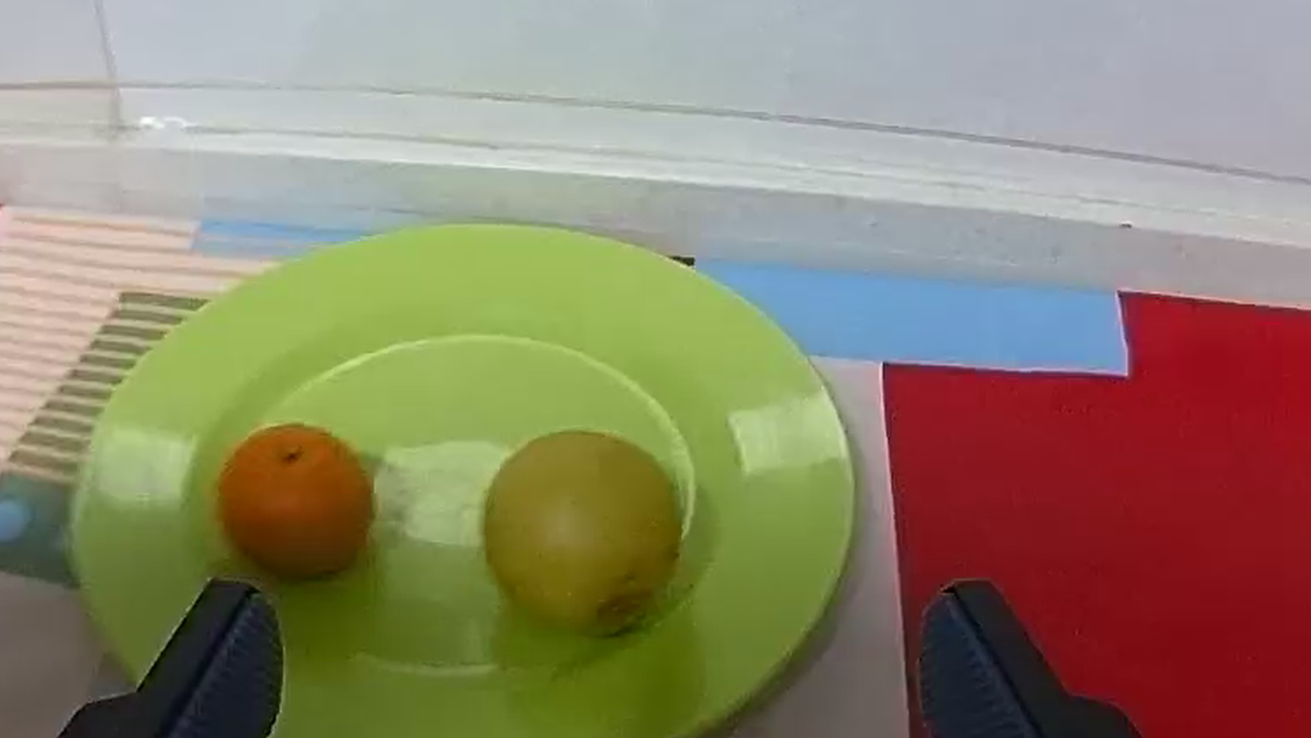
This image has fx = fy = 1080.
(1) To pick up the yellow-green fruit at (579,511), how wide is it across?
Solution: 5 centimeters
(2) The yellow-green fruit at (579,511) and the green plate at (443,345): which one is nearer to the camera?
a: the green plate
b: the yellow-green fruit
Solution: b
